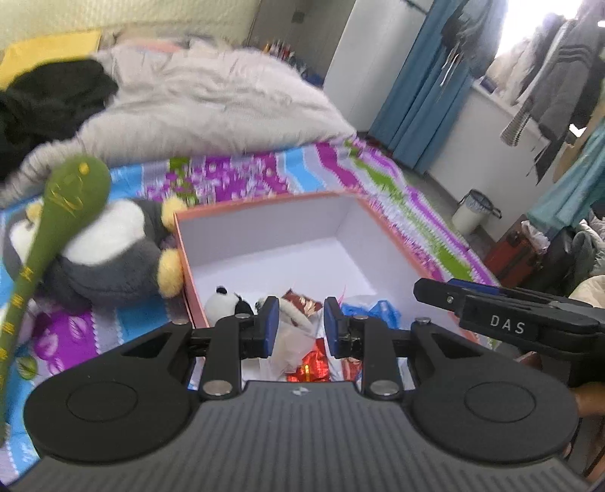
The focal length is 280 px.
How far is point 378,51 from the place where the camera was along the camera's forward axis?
1.695 meters

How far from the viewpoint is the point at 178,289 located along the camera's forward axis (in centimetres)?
31.5

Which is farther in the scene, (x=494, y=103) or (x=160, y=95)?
(x=494, y=103)

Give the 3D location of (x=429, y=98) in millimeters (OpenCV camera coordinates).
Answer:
(994, -1086, 1841)

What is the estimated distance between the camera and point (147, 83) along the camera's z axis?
0.647 metres

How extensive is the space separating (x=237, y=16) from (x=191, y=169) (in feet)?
5.045

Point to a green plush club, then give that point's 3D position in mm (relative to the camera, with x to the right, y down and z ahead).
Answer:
(64, 204), at (-291, -41, 256)

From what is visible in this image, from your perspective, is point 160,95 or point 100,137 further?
point 160,95

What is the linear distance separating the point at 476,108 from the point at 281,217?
2.125m

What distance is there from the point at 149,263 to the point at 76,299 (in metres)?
0.132

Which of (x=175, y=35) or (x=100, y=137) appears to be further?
(x=175, y=35)

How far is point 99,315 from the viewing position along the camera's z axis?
0.312 meters

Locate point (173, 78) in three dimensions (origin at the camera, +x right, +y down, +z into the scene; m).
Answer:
(-0.410, -0.513, 0.737)

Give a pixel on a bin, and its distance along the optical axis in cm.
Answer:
(475, 212), 178.6 cm

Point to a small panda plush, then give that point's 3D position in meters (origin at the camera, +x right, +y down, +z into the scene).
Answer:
[225,301], at (-0.094, 0.078, 0.338)

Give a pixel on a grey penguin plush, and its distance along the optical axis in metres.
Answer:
(110, 250), 0.285 metres

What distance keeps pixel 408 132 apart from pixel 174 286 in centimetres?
223.5

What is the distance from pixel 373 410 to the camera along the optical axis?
5.0cm

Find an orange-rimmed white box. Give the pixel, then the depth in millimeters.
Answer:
[261,212], 418 millimeters

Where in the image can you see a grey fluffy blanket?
(212, 102)

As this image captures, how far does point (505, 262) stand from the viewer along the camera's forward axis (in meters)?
1.350

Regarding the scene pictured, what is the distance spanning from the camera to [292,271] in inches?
18.81

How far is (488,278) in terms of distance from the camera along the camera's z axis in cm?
63.0
